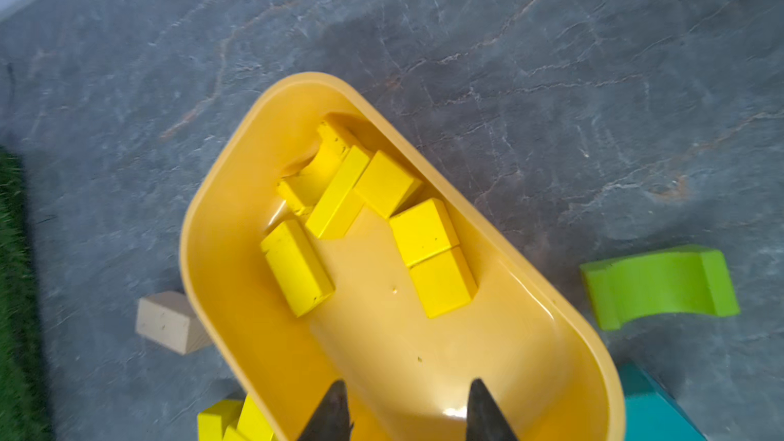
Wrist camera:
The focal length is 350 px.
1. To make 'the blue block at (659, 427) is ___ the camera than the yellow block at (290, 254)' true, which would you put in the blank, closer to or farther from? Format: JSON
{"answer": "closer to"}
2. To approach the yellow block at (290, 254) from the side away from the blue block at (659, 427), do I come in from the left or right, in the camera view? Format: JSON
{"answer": "left"}
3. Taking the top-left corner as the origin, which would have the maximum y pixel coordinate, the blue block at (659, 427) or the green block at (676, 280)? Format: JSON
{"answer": "the blue block"}
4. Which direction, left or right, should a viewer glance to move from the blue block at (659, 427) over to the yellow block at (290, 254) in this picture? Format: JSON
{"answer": "left"}
